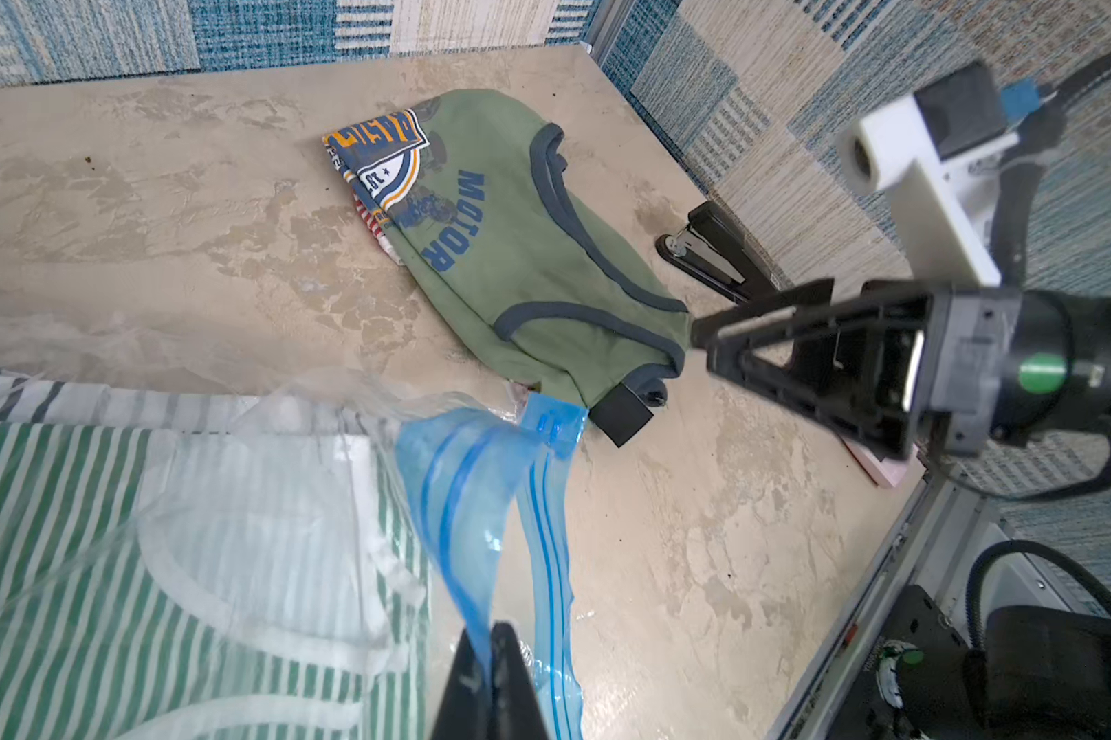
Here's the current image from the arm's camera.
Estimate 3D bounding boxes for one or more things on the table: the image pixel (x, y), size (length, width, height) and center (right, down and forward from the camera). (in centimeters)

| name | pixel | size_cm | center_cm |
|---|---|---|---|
| green sleeveless shirt | [466, 187] | [33.8, 21.9, 4.5] | [-2.6, -10.3, 44.1] |

